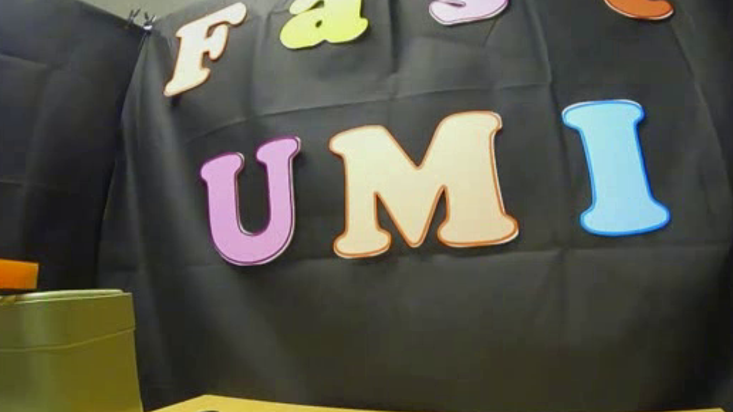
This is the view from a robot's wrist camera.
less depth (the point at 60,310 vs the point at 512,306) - The point at 60,310
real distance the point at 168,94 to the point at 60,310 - 102.8 centimeters
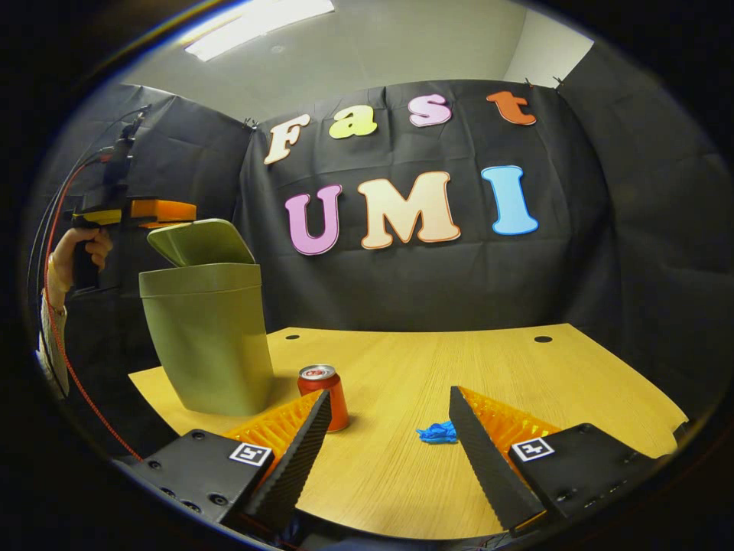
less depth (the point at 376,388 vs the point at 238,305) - The point at 238,305
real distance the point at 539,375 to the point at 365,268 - 68.4 centimeters
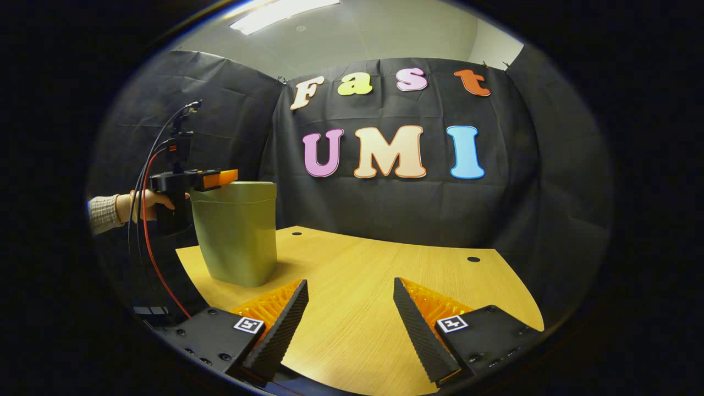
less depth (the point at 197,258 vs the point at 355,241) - The point at 197,258
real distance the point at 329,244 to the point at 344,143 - 58.6 centimeters
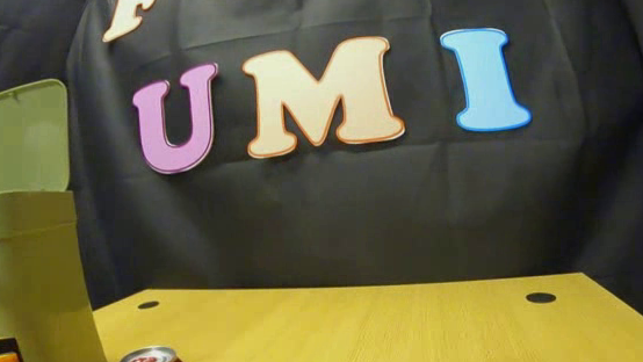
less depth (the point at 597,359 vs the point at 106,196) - The point at 597,359
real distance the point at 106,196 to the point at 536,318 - 111.6 centimeters
